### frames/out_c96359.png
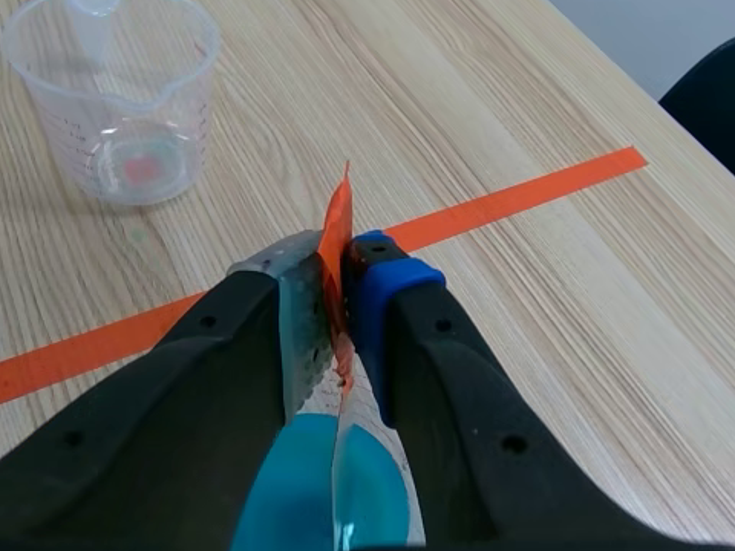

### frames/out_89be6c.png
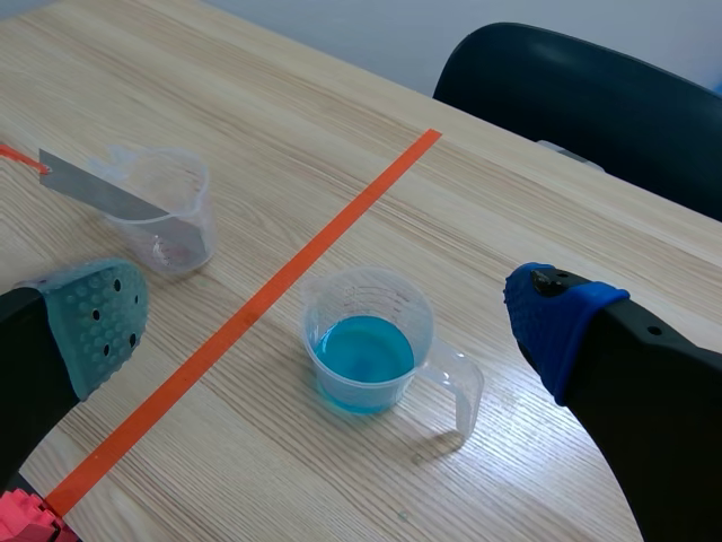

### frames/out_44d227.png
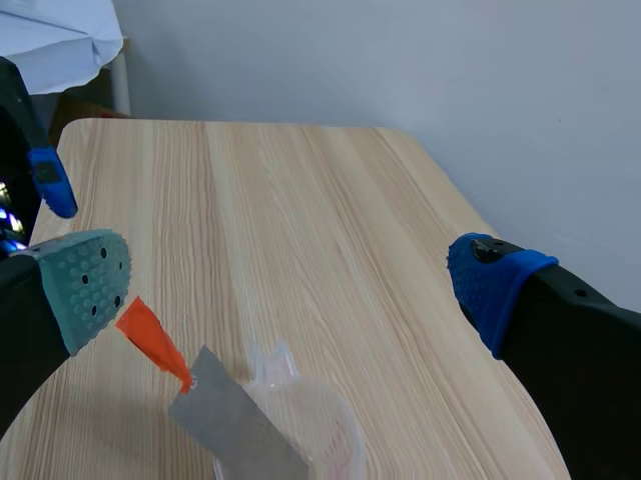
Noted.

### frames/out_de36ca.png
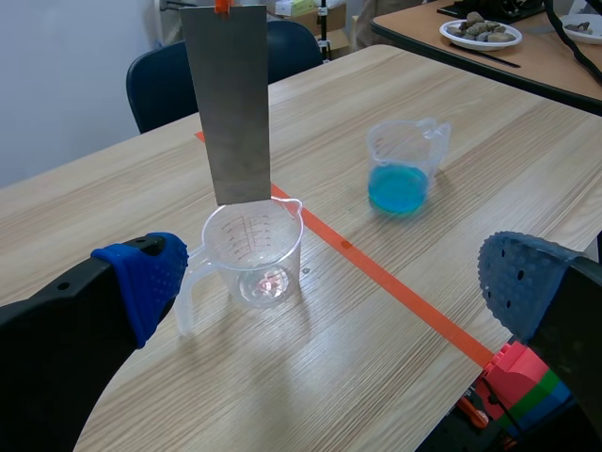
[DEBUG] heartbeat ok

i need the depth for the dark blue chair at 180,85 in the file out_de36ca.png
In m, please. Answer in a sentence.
The image puts the dark blue chair at 180,85 in the file out_de36ca.png at a depth of 0.702 m.
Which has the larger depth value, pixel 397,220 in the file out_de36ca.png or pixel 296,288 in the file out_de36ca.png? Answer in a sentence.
Looking at pixel 397,220 in the file out_de36ca.png and pixel 296,288 in the file out_de36ca.png, the one further back is pixel 397,220 in the file out_de36ca.png.
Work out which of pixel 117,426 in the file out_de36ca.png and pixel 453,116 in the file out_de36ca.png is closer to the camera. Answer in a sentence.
Pixel 117,426 in the file out_de36ca.png and pixel 453,116 in the file out_de36ca.png differ in depth, and the closer of them is pixel 117,426 in the file out_de36ca.png.
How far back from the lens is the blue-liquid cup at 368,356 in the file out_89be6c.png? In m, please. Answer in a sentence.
The z-distance from the camera to the blue-liquid cup at 368,356 in the file out_89be6c.png is 0.365 m.
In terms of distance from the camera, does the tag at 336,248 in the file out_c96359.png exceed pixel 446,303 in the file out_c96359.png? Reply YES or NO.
YES
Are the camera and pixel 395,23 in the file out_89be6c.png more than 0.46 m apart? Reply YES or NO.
YES
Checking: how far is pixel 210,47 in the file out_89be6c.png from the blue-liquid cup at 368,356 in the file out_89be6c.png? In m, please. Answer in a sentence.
Measured in 3D, the distance from pixel 210,47 in the file out_89be6c.png to the blue-liquid cup at 368,356 in the file out_89be6c.png is 0.554 m.
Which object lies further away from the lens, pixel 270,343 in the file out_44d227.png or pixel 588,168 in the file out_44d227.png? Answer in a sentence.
Measured from the camera, the farther of pixel 270,343 in the file out_44d227.png and pixel 588,168 in the file out_44d227.png is pixel 588,168 in the file out_44d227.png.
